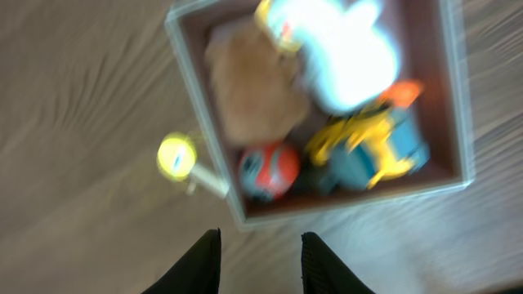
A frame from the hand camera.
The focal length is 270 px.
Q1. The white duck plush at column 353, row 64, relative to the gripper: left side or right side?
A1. Right.

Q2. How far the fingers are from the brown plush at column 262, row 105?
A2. Roughly 144 millimetres.

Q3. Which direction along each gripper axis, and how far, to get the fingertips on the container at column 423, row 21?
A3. Right: 155 millimetres, up: 70 millimetres, forward: 212 millimetres.

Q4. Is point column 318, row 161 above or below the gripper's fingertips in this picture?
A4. Above.

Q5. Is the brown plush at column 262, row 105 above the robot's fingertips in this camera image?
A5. Yes.

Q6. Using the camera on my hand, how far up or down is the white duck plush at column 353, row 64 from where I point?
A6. Up: 38 millimetres.

